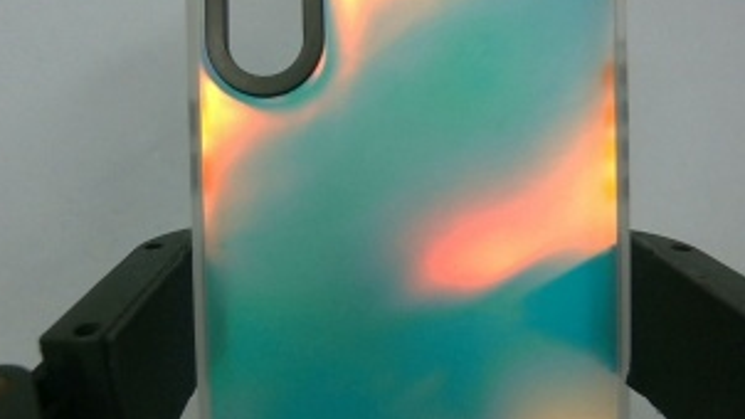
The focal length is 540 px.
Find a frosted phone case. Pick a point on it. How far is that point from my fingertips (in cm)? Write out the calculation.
Where the fingertips would meet: pixel (410, 257), depth ≈ 11.4 cm
Frosted phone case: pixel (410, 255), depth ≈ 7.9 cm
Ahead = object depth − fingertip depth = 7.9 − 11.4 = -3.5 cm
Right of the fingertips ≈ -0.3 cm
Down from the fingertips ≈ -0.3 cm
Total distance = √(ahead² + right² + down²) = √((-3.5)² + (-0.3)² + (-0.3)²) = 3.5 cm
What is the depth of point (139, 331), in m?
0.072
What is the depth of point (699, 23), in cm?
18.5
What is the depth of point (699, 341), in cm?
7.1
